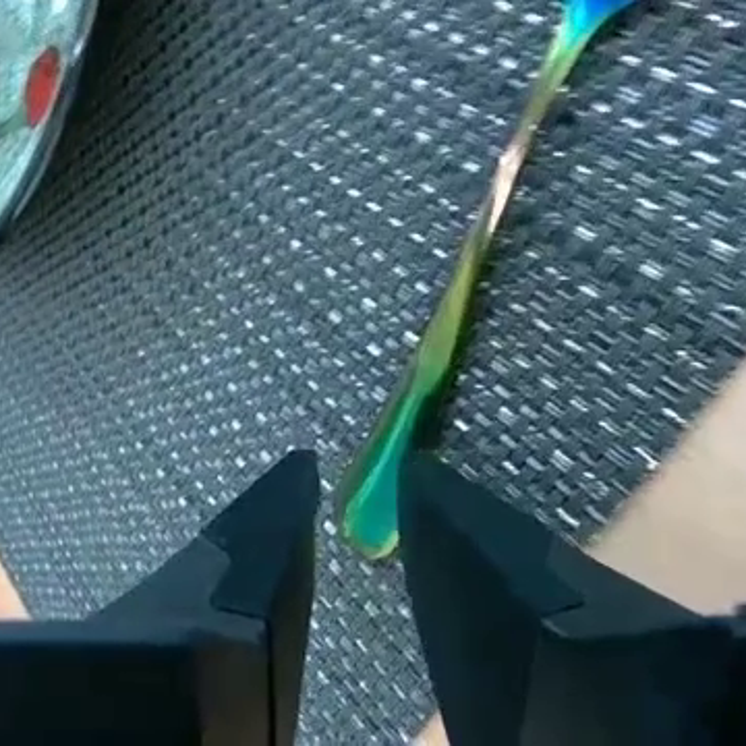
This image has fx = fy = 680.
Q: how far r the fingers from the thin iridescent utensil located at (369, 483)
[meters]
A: 0.022 meters
